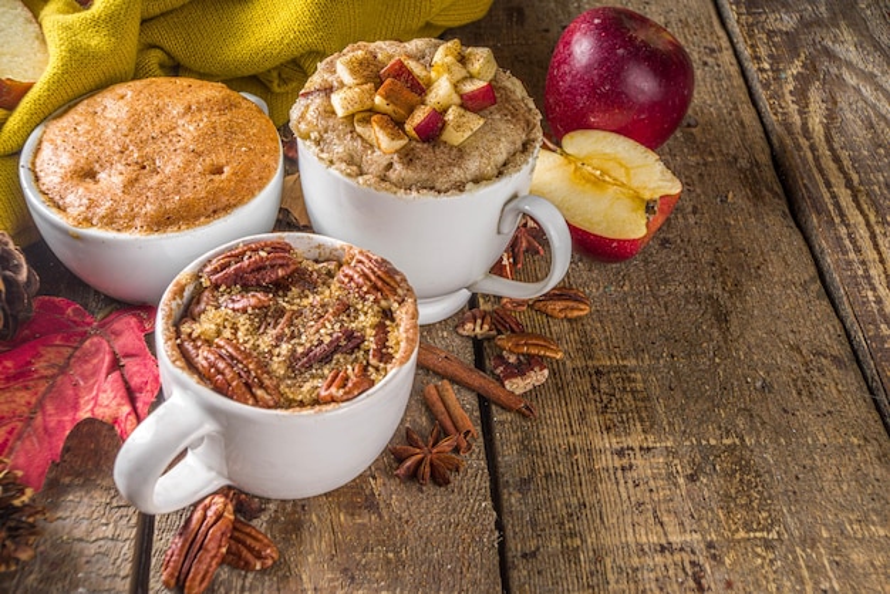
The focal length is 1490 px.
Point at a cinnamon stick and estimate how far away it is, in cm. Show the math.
Position in the image: (471, 378)
Edge pixels: (420, 350), (536, 415)
Size in pixels = √((536 − 420)² + (415 − 350)²) = 133 px
Real size ≈ 5.7 cm
Depth = focal length × real size ÷ size in pixels = 1490 × 5.7 ÷ 133 = 63.9 cm
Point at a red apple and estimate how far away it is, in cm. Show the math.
Position in the image: (619, 77)
Edge pixels: (549, 66), (693, 90)
Size in pixels = √((693 − 549)² + (90 − 66)²) = 146 px
Real size ≈ 7.0 cm
Depth = focal length × real size ÷ size in pixels = 1490 × 7.0 ÷ 146 = 71.4 cm
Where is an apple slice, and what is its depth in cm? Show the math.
Position in the image: (607, 191)
Edge pixels: (542, 151), (660, 225)
Size in pixels = √((660 − 542)² + (225 − 151)²) = 139 px
Real size ≈ 6.5 cm
Depth = focal length × real size ÷ size in pixels = 1490 × 6.5 ÷ 139 = 69.7 cm
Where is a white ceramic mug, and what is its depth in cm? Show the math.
Position in the image: (253, 429)
Edge pixels: (120, 452), (410, 387)
Size in pixels = √((410 − 120)² + (452 − 387)²) = 297 px
Real size ≈ 11.0 cm
Depth = focal length × real size ÷ size in pixels = 1490 × 11.0 ÷ 297 = 55.2 cm
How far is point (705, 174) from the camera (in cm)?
73.7
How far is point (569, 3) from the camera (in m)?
0.819
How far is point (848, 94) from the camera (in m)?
0.781
